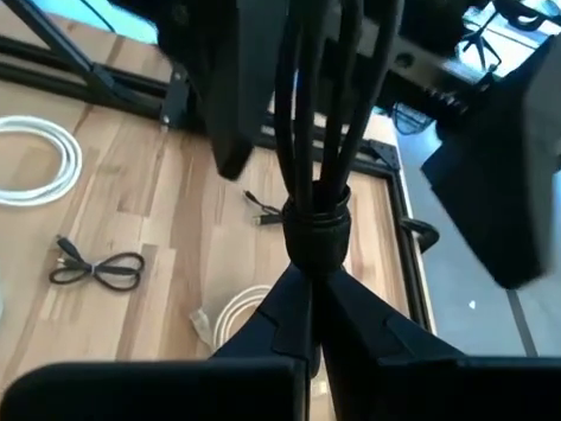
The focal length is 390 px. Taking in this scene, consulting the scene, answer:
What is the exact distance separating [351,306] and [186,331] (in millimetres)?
434

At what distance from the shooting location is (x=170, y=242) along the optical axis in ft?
1.721

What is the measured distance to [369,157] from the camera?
75.5cm

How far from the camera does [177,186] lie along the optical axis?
0.577 meters

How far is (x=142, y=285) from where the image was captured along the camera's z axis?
18.96 inches

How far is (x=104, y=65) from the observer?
24.81 inches

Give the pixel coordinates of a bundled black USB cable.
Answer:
[317, 174]

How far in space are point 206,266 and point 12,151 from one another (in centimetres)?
30.3

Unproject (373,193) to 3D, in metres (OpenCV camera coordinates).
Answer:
(0.172, -0.031, 0.716)

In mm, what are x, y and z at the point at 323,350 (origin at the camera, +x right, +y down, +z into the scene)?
(10, 33, 92)

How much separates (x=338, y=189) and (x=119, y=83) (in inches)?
25.44

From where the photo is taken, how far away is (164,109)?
619mm

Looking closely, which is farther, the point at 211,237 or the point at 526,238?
the point at 211,237

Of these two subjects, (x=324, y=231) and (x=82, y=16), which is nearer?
(x=324, y=231)

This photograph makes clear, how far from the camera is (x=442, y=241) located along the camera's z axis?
2.019m

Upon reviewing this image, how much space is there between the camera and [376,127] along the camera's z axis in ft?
2.669

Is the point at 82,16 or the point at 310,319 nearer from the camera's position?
the point at 310,319

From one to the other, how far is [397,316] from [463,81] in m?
0.102
